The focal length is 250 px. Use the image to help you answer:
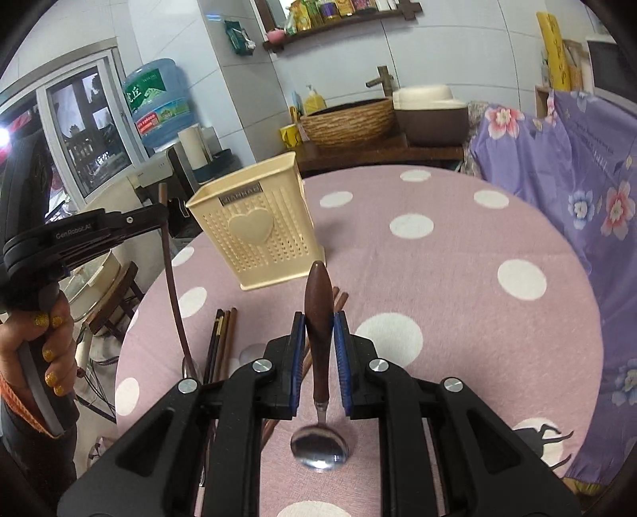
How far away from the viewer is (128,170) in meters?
0.854

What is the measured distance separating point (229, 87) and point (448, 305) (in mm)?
1033

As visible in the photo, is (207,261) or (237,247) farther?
(207,261)

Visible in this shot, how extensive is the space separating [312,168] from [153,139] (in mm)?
691

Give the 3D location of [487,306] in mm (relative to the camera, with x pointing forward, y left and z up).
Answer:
(216, -182, -53)

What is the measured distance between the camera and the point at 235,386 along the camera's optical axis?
6.4 centimetres

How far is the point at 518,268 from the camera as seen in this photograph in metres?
0.233

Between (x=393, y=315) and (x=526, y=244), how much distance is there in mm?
229

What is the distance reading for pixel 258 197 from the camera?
26.2 cm

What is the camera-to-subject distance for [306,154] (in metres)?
0.887

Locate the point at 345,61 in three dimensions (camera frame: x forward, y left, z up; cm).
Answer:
(86.8, -12.1, 91.1)

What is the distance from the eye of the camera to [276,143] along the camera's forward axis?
3.503 ft

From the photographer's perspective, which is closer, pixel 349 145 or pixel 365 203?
pixel 365 203

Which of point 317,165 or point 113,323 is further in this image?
point 317,165

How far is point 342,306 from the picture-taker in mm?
280

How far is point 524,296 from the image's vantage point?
202mm

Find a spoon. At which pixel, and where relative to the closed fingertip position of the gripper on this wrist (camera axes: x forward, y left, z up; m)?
[319, 314], offset (-0.008, 0.001, 0.007)

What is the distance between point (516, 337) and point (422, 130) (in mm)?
616
